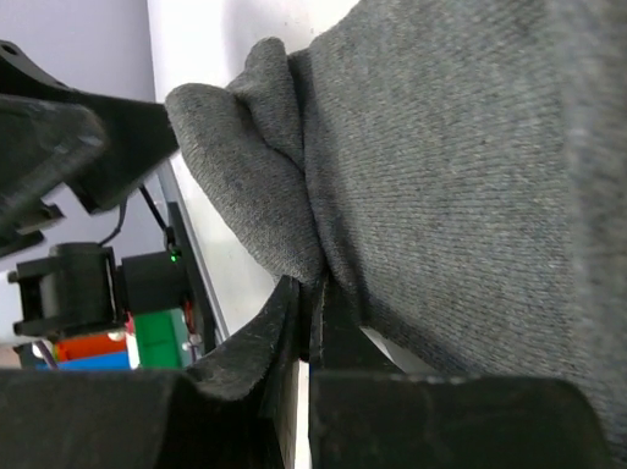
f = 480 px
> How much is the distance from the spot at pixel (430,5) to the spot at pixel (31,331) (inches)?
17.6
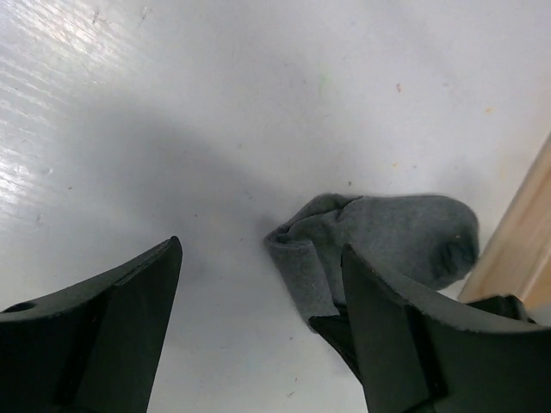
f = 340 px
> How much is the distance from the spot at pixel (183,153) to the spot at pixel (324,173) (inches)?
3.7
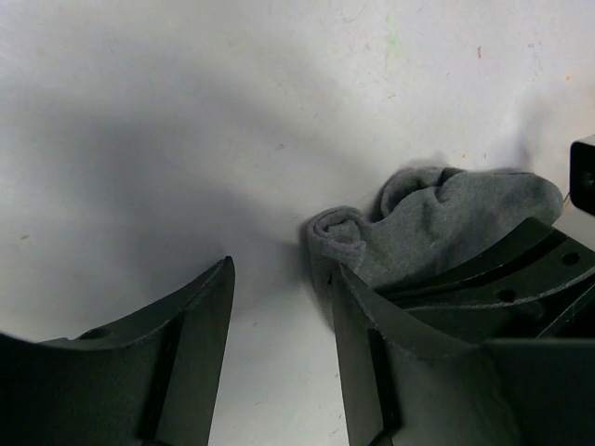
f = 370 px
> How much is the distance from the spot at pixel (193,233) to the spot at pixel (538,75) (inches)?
9.0
